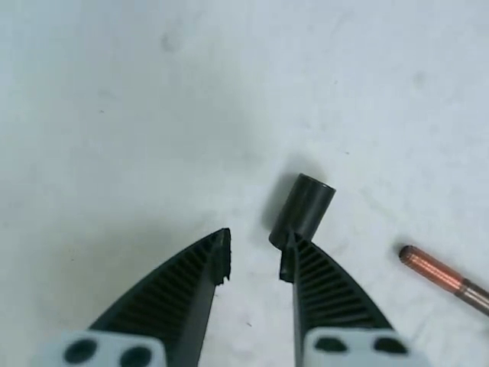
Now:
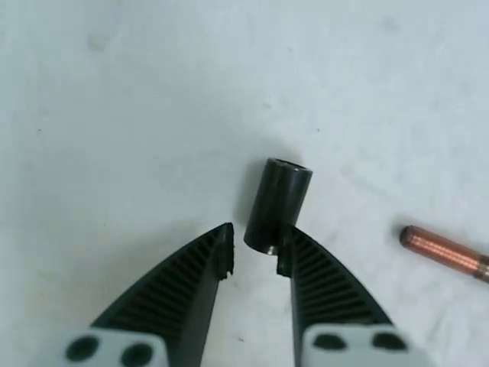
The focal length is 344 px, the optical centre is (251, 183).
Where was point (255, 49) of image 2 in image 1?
[305, 79]
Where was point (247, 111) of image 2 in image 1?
[290, 129]
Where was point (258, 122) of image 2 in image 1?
[297, 140]
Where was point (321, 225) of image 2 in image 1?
[335, 235]
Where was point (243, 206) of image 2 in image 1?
[272, 209]
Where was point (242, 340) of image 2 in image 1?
[252, 326]
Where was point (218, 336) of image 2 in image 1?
[232, 319]
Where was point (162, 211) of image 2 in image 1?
[202, 203]
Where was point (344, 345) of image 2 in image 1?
on the gripper
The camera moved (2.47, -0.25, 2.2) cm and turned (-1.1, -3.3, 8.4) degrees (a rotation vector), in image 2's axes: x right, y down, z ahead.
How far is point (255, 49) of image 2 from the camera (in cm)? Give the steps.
Same point in image 1: (305, 79)
Lens distortion: small
Corrected for the turn = (305, 79) rotated by (1.1, 3.3, -8.4) degrees = (309, 62)
Shift in x = 309 - 255 = 54 px
Pixels from centre = 309 - 251 = 58 px
Depth = (focal length * move right - pixels from centre * move ahead) / shift = (344 * 2.47 - 58 * 2.2) / 54 = (849.68 - 127.6) / 54 = 722.08 / 54 = 13.4 cm
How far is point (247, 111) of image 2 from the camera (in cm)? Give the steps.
Same point in image 1: (290, 129)
Lens distortion: small
Corrected for the turn = (290, 129) rotated by (1.1, 3.3, -8.4) degrees = (301, 115)
Shift in x = 301 - 247 = 54 px
Pixels from centre = 301 - 251 = 50 px
Depth = (focal length * move right - pixels from centre * move ahead) / shift = (344 * 2.47 - 50 * 2.2) / 54 = (849.68 - 110) / 54 = 739.68 / 54 = 13.7 cm
